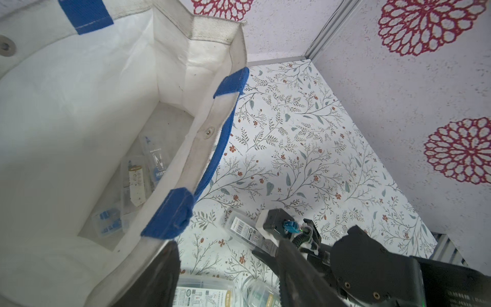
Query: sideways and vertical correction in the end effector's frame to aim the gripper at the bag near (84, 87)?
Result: Left by 7.2 in / up by 2.3 in
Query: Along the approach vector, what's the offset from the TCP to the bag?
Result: 6.3 in
